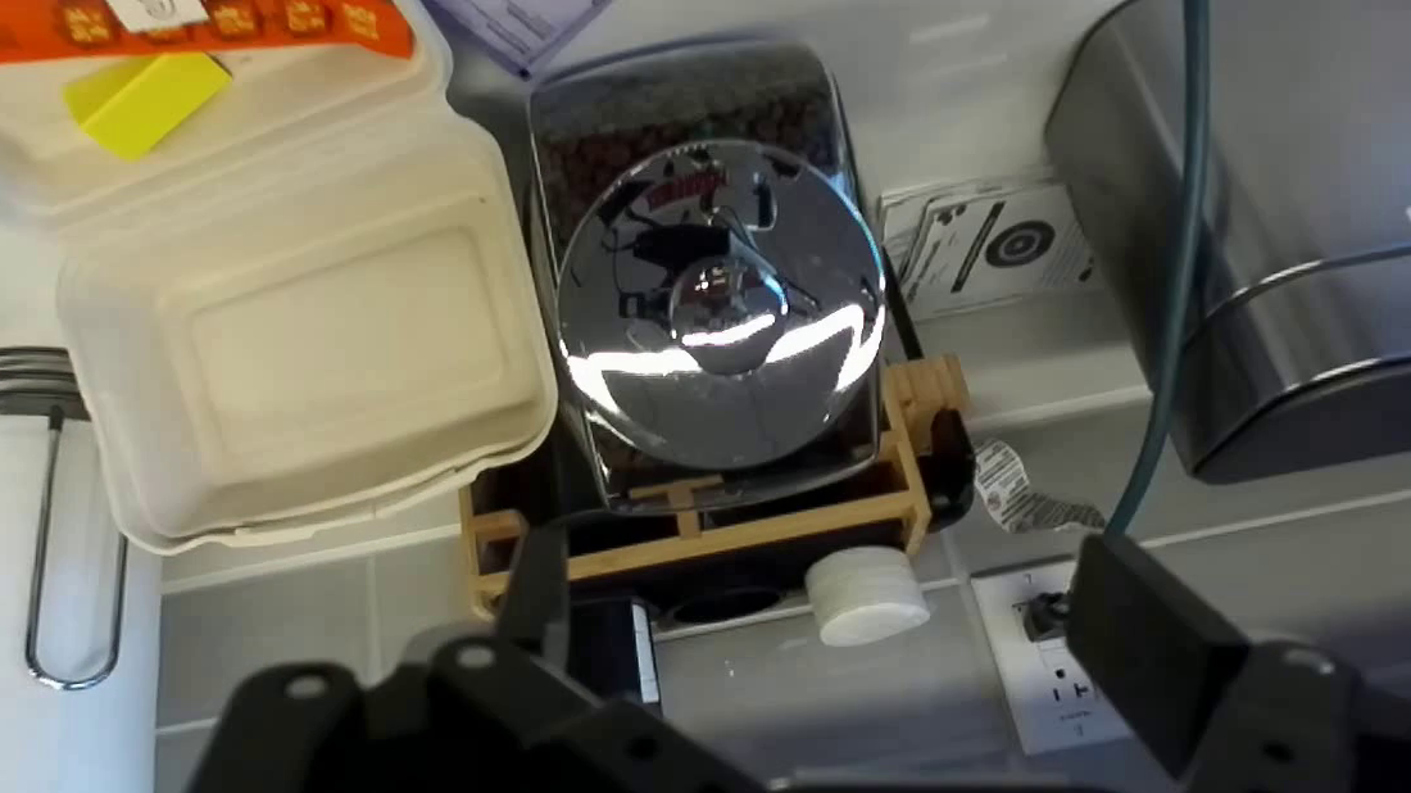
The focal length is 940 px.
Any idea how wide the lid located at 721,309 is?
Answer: Looks like 12.6 cm.
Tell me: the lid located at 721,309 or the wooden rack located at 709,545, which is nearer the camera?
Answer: The lid is closest.
